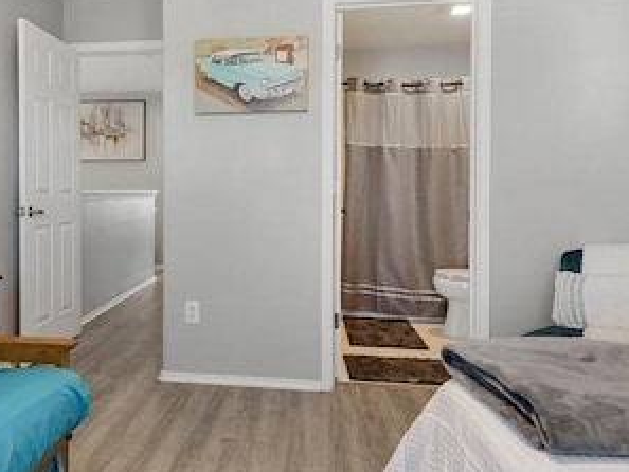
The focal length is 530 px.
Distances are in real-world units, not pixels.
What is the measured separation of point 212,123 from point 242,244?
2.27 ft

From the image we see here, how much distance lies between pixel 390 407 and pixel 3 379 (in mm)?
1885

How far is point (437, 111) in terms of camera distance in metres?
4.77

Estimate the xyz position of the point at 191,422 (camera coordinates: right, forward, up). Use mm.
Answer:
(-594, 2446, -861)

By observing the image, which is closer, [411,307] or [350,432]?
[350,432]

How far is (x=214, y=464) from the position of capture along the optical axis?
6.86 feet

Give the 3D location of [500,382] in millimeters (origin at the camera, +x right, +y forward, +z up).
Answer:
(366, 1219, -297)

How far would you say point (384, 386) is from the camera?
3.09 meters

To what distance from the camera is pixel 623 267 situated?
8.73ft

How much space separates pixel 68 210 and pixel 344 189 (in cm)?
238

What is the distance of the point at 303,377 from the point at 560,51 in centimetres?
212

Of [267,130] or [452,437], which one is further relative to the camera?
[267,130]

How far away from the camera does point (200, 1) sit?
2.79 m

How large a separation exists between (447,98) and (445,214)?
100 centimetres

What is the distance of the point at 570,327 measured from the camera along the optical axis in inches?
104

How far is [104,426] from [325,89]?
6.56 ft

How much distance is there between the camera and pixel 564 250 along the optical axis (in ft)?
9.70

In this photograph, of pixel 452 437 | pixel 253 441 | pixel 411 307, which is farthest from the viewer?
pixel 411 307

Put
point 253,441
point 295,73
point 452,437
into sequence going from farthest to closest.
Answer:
1. point 295,73
2. point 253,441
3. point 452,437

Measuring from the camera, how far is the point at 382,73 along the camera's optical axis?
16.0 feet

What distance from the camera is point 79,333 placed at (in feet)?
12.1

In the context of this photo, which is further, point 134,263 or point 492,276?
point 134,263

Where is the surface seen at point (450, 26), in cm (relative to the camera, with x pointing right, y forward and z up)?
(100, 430, 166)
